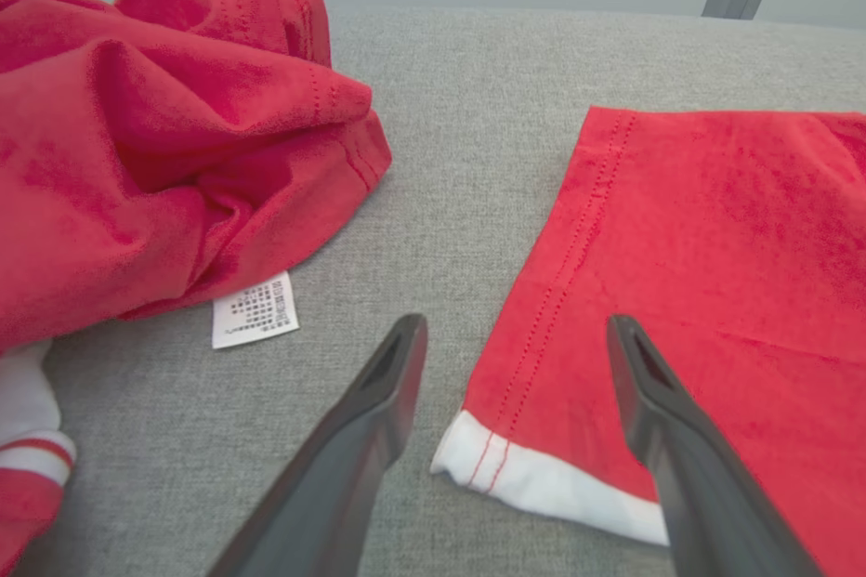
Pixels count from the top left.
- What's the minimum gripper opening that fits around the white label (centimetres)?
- 2.6 cm
